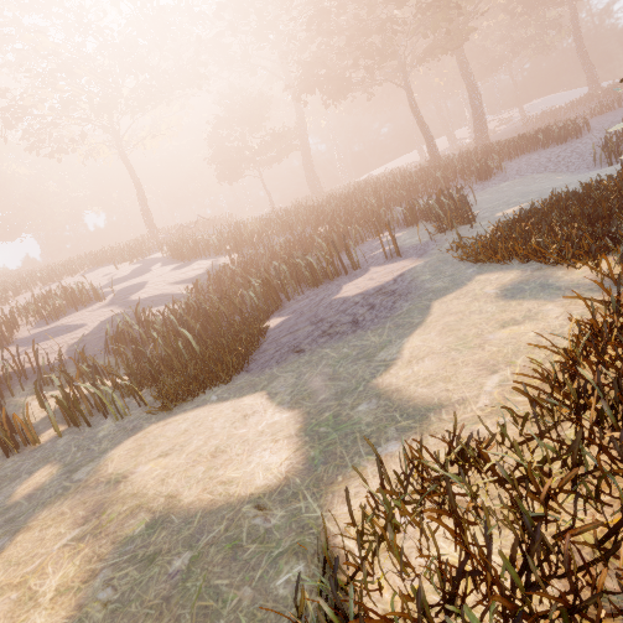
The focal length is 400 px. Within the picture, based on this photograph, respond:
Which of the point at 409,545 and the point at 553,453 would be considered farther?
the point at 553,453

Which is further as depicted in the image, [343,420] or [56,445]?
[56,445]

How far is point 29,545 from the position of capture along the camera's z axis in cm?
460

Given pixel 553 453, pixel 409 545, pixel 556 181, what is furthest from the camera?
pixel 556 181

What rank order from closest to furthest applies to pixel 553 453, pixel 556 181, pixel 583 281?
pixel 553 453 → pixel 583 281 → pixel 556 181

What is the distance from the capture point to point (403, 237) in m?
15.4

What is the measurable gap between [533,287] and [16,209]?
2593 inches

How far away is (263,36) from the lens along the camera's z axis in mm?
35169

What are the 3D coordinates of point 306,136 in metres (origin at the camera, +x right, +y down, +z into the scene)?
(-0.67, -19.56, 43.44)

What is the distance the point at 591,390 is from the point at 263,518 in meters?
3.02

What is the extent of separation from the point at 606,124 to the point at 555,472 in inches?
1277

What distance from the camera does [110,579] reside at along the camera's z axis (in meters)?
3.58

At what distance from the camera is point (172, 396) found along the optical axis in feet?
23.4

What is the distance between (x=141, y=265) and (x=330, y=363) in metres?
23.1

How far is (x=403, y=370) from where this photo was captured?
5.25m

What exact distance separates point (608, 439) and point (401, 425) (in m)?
1.64

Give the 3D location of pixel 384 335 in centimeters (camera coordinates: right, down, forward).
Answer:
(117, 37, 665)

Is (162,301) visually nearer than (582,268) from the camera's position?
No

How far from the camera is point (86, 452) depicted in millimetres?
6733

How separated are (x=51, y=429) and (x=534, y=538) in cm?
973

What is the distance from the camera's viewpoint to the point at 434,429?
3.93 metres

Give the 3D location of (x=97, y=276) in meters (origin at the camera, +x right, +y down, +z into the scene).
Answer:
(-15.08, -2.44, 26.56)

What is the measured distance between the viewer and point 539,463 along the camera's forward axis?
9.66 feet
